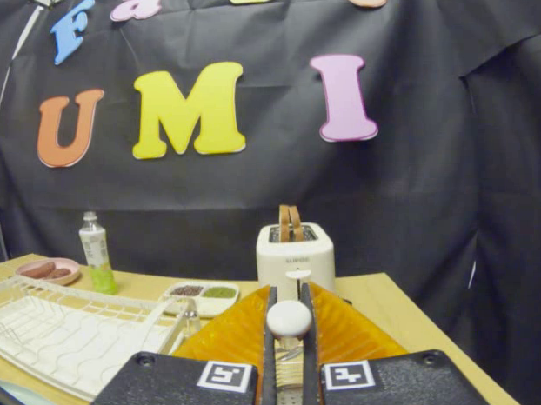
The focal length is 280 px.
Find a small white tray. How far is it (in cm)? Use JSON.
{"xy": [203, 295], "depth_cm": 52.6}
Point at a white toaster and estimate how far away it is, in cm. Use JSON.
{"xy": [296, 254], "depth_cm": 38.6}
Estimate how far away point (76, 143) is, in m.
0.714
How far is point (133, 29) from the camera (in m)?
0.746
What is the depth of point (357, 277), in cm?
63.6
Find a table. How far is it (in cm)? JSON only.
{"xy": [397, 297], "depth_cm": 48.3}
